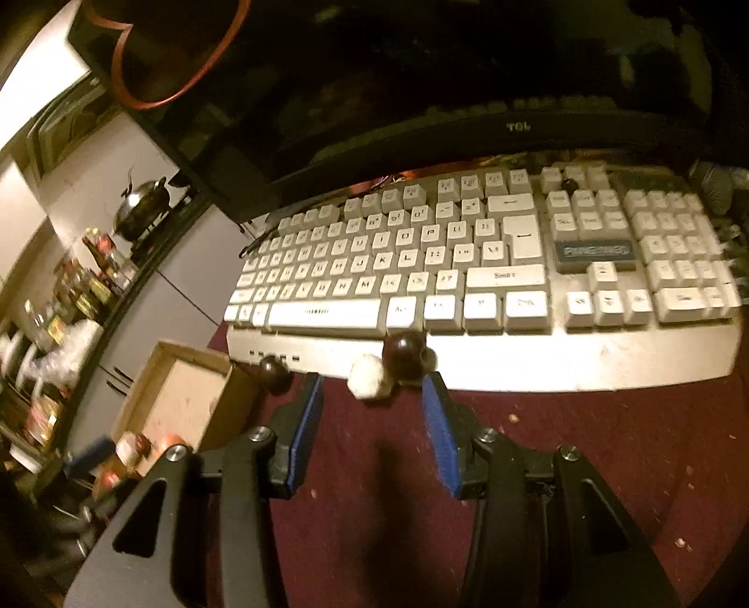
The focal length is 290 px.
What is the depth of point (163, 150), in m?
0.250
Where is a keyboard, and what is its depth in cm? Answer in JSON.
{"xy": [570, 275], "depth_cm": 14.2}
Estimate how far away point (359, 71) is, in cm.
15.7
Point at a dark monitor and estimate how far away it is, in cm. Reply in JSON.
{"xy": [276, 102], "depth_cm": 19.0}
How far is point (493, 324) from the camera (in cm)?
14.6
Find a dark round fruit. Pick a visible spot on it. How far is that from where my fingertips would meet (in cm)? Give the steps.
Where the fingertips would meet: pixel (373, 388), depth ≈ 12.9 cm
Dark round fruit: pixel (404, 349), depth ≈ 15.3 cm
Ahead = object depth − fingertip depth = 15.3 − 12.9 = 2.4 cm
Right of the fingertips ≈ 1.7 cm
Down from the fingertips ≈ -1.5 cm
Distance = √(ahead² + right² + down²) = √(2.4² + 1.7² + (-1.5)²) = 3.3 cm
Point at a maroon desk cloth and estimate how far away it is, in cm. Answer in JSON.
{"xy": [373, 531], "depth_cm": 11.7}
